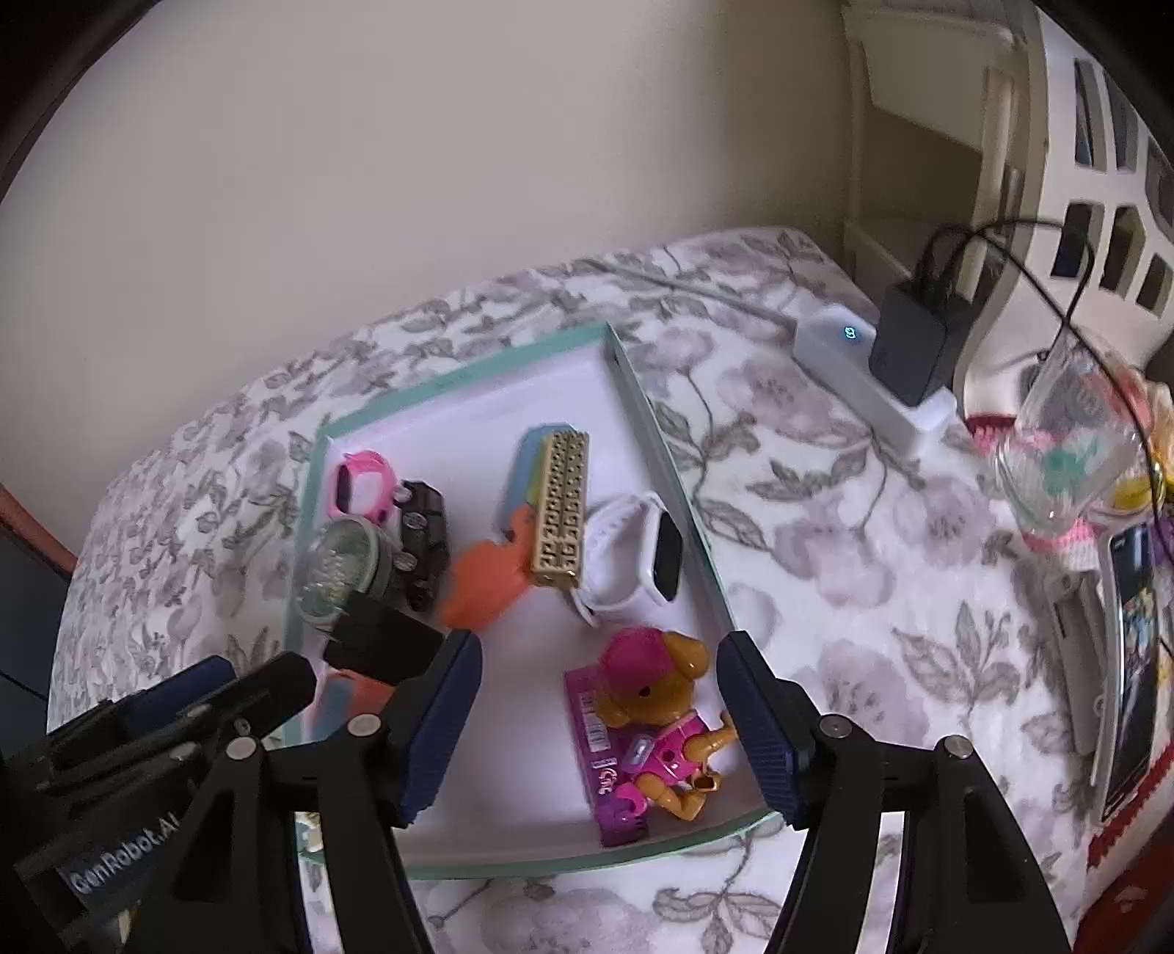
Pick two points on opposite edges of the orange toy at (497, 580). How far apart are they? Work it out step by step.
Real size ≈ 3.5 cm
Edges: (468, 549), (516, 601)
Apparent size = √((516 - 468)² + (601 - 549)²) = 71 px
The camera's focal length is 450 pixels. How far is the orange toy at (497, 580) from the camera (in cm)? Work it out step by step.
Depth = focal length · real size / apparent size = 450 · 3.5 / 71 = 22.2 cm
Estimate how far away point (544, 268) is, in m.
0.404
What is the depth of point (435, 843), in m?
0.166
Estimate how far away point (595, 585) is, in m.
0.207
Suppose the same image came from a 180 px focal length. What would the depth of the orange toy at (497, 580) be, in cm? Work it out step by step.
Depth = focal length · real size / apparent size = 180 · 3.5 / 71 = 8.9 cm
